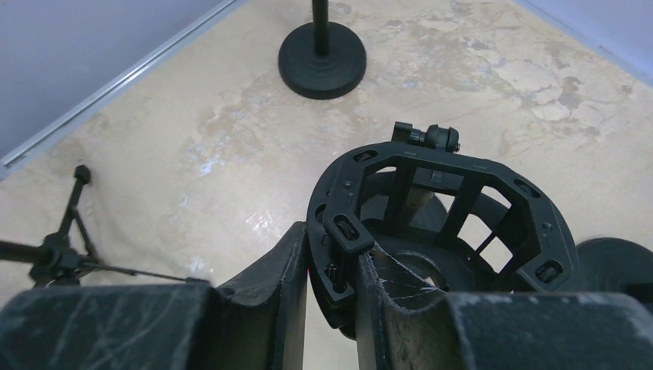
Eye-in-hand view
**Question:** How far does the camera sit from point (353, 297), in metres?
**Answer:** 0.108 metres

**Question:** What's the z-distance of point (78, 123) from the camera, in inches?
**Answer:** 16.0 inches

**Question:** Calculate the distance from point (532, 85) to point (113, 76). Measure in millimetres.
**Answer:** 543 millimetres

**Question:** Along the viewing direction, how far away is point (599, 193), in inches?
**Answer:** 14.3 inches

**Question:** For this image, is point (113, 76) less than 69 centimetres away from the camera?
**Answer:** Yes

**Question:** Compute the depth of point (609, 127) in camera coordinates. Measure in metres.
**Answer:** 0.390 metres

